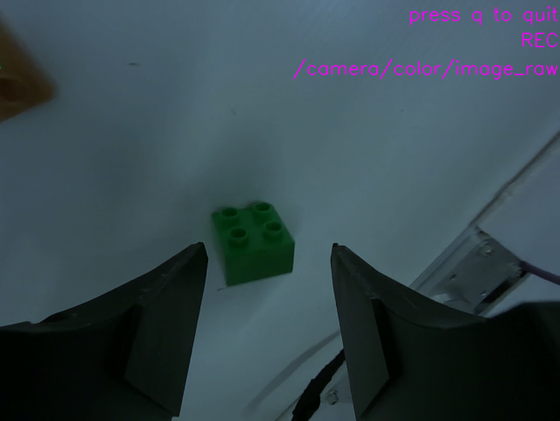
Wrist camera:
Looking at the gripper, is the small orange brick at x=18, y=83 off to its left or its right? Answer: That's left.
